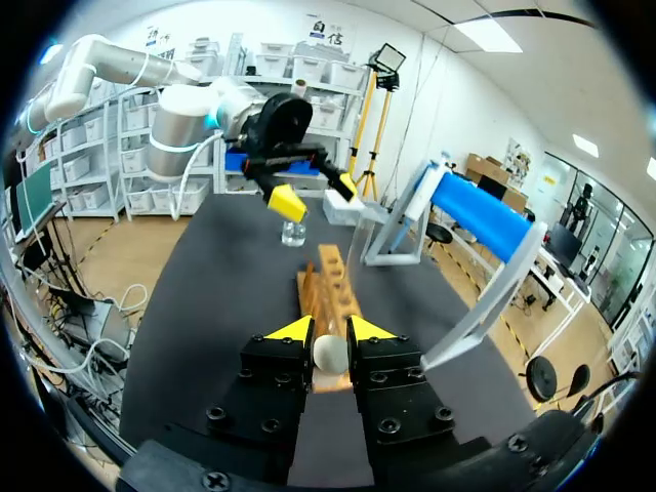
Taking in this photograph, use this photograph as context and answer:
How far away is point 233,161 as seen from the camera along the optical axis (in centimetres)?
160.4

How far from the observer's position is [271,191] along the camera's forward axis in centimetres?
21.9

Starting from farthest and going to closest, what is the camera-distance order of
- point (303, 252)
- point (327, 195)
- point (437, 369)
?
point (327, 195) > point (303, 252) > point (437, 369)

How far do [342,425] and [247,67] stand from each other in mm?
2324

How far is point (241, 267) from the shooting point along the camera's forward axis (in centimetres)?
43.4

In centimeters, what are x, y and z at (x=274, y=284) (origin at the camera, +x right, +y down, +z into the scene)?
(-11.6, 8.8, 41.3)

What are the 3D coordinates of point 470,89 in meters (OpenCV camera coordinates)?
(2.057, -2.237, 2.131)

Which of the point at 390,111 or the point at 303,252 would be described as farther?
the point at 390,111

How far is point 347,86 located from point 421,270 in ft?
5.684

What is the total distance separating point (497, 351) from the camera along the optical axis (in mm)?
321

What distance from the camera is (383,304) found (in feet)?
1.366

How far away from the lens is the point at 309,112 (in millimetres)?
254

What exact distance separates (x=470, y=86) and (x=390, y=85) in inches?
70.53

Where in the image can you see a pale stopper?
[329,354]

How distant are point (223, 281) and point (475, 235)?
458 mm

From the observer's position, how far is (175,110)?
21.6cm

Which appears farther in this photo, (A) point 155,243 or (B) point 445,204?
(A) point 155,243

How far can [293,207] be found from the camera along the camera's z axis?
0.221m
